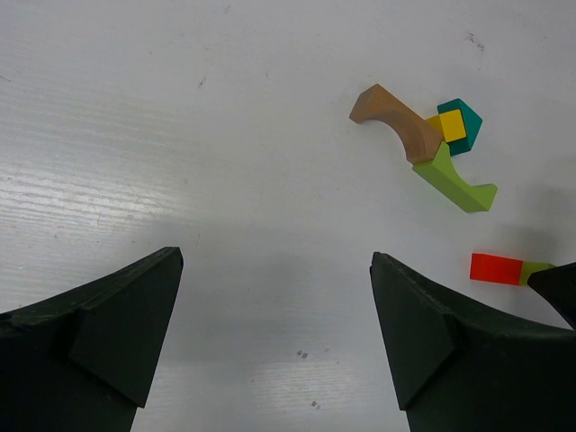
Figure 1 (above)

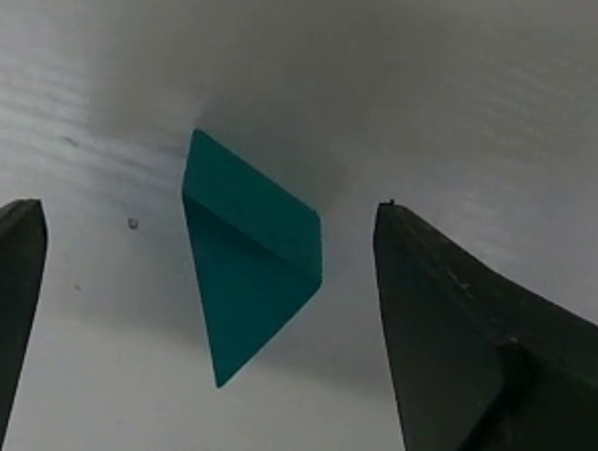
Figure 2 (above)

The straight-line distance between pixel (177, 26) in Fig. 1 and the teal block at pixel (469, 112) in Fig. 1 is 24.6 centimetres.
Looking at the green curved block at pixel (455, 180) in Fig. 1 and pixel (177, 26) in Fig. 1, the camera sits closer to pixel (177, 26) in Fig. 1.
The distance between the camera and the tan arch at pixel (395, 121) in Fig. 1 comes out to 29.4 centimetres.
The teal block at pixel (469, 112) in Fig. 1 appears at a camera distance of 30.6 centimetres.
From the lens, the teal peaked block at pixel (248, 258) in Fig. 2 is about 15.0 centimetres away.
